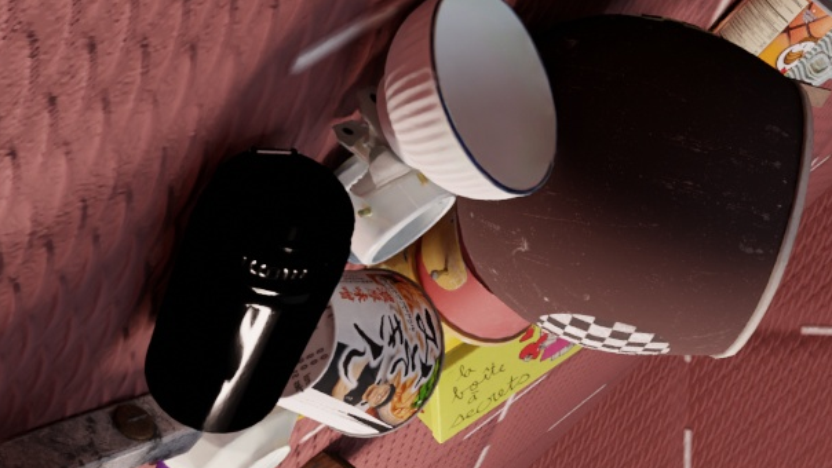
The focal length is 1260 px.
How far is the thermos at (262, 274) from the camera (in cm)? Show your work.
Opposite edges: (307, 156), (181, 424)
Real span parallel to the image plane ≈ 16.5 cm
Span in pixels = √((307 − 181)² + (424 − 156)²) = 296 px
Distance from the camera = focal length × real span / span in pixels = 1260 × 16.5 / 296 = 70.2 cm
